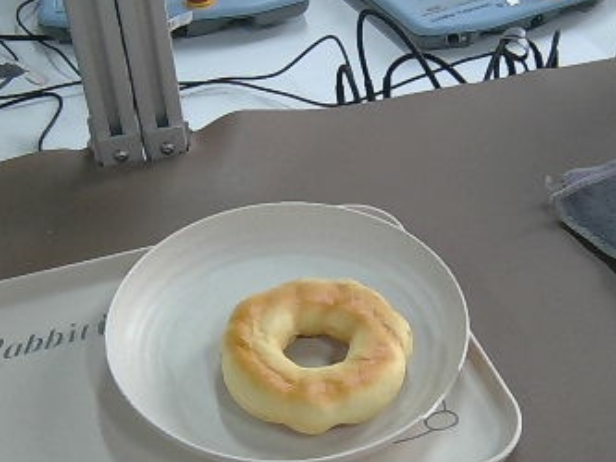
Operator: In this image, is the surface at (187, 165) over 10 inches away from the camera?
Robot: yep
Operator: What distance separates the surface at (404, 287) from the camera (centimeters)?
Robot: 51.5 centimeters
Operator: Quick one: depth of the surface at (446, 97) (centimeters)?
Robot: 69.9 centimeters
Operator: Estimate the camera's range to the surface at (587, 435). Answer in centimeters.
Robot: 43.9 centimeters
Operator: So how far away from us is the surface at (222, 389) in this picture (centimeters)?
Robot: 46.6 centimeters
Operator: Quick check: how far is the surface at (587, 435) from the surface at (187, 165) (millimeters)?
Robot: 340 millimeters
